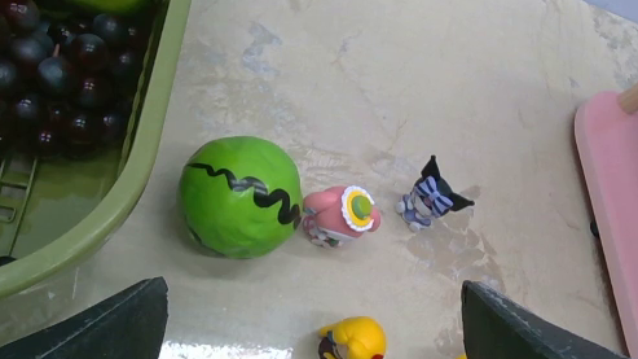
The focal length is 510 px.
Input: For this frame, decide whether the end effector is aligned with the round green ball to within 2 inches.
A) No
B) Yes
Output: A
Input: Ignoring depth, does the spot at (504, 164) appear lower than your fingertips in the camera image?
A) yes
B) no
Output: B
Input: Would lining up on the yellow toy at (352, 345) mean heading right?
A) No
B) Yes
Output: B
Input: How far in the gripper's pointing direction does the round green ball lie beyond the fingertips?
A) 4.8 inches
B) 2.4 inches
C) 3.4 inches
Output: A
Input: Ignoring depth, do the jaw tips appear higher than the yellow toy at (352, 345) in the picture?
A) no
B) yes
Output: B
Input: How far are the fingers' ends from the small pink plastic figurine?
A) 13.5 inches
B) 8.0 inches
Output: B
